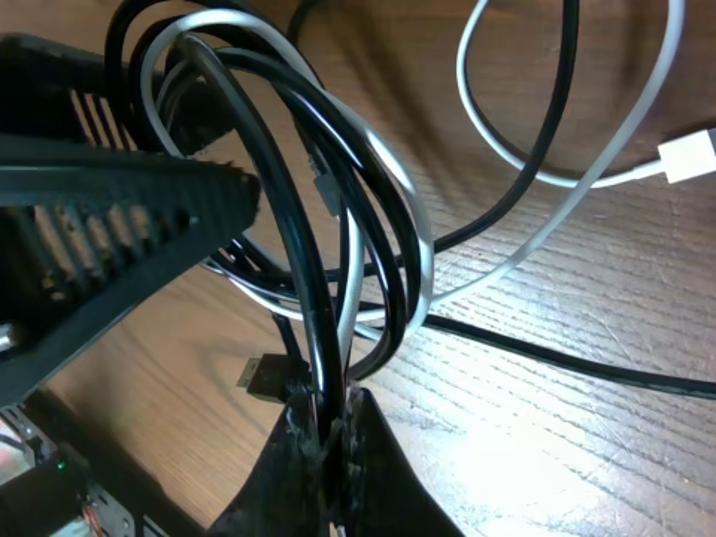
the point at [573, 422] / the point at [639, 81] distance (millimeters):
132
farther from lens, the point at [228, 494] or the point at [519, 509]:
point at [228, 494]
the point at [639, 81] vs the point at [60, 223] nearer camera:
point at [60, 223]
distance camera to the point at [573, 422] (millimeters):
207
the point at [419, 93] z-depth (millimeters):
206
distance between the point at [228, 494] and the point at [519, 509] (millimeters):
220
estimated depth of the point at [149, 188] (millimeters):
99
